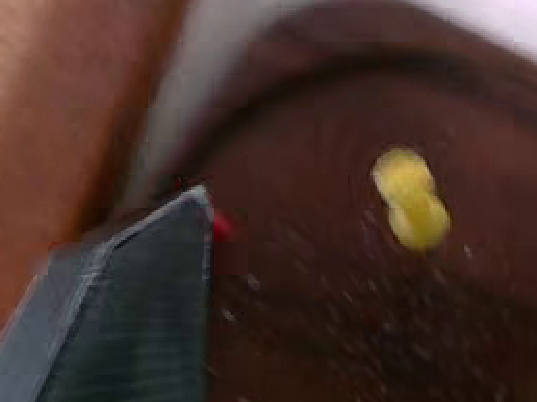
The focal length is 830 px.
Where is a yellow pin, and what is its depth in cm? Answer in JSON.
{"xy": [419, 219], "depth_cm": 12.6}
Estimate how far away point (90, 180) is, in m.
0.120
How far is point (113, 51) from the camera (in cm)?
12.6
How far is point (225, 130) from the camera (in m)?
0.128
